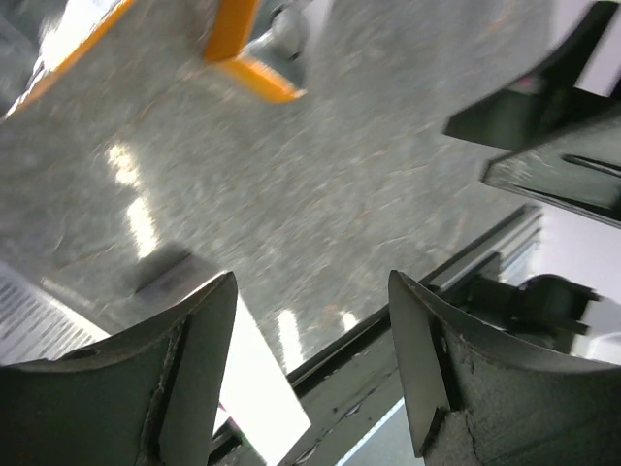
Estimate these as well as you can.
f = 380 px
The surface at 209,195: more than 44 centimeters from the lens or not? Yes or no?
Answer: no
